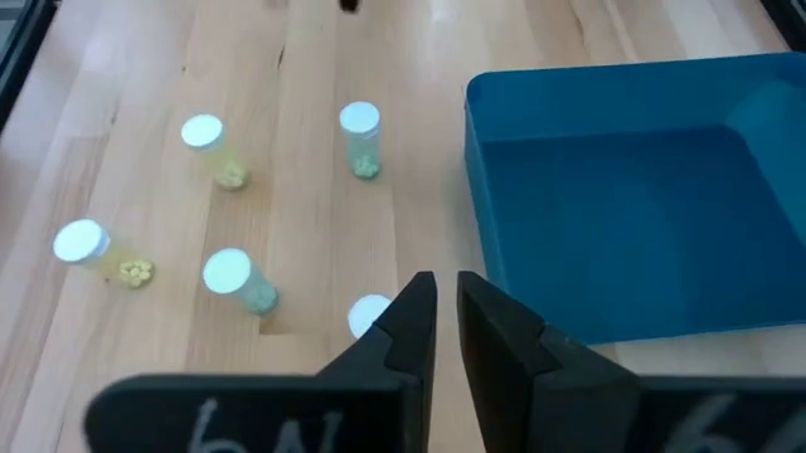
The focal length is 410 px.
In which horizontal direction must the small round medicine bottle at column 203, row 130 be translated to be centred in the frame?
(a) right (b) left
(a) right
Does shifting the blue bin at column 636, row 159 leftward increase its distance from the gripper?
(a) No (b) Yes
(a) No
Does a move to the right take the gripper away from the white cap at column 82, row 239?
(a) No (b) Yes
(b) Yes
Looking at the photo, should the gripper move up or down to increase its distance from the small round medicine bottle?
(a) down (b) up
(a) down
Does the blue bin at column 636, row 159 have to move farther from or closer to the camera to get to the white cap at column 82, row 239?
(a) farther (b) closer
(b) closer
To drag the small round medicine bottle across to the white cap at column 82, row 239, does it go up or down in the image?
(a) up (b) down
(b) down
If the white cap at column 82, row 239 were slid to the blue bin at column 636, row 159, which way would it move in the image, down or up?
(a) up (b) down
(a) up
